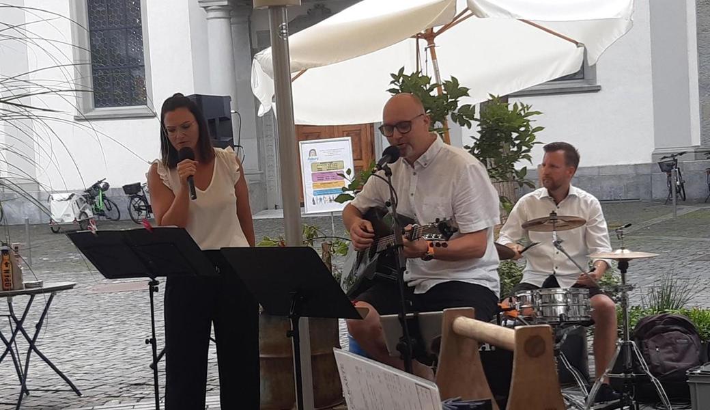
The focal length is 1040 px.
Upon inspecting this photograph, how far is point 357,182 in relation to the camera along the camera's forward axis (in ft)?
24.2

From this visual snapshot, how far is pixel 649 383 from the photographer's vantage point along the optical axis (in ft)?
20.0

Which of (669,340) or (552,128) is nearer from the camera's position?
(669,340)

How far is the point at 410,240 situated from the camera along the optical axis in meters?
5.01

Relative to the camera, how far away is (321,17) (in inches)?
893

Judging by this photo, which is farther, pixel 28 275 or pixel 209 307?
pixel 28 275

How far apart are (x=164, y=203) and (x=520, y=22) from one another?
4801 mm

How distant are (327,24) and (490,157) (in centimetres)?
161

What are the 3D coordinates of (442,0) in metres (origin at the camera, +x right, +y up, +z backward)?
(0.61, 1.42, -7.22)

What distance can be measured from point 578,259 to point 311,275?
3142 millimetres

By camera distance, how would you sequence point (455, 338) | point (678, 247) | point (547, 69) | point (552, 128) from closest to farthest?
point (455, 338), point (547, 69), point (678, 247), point (552, 128)

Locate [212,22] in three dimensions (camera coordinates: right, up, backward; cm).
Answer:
(-300, 383, -2194)

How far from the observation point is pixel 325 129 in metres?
23.3

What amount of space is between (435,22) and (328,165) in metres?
5.42

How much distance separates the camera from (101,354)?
8750mm

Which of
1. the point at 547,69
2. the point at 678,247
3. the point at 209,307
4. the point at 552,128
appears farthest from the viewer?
the point at 552,128

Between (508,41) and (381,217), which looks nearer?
(381,217)

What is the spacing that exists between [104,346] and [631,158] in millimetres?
14533

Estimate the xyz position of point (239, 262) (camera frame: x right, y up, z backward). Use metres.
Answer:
(-0.45, -0.22, -4.07)

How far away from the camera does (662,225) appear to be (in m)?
15.9

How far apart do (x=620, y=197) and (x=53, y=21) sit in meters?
12.6

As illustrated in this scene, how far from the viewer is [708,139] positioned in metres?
21.0

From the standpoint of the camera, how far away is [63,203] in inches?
850
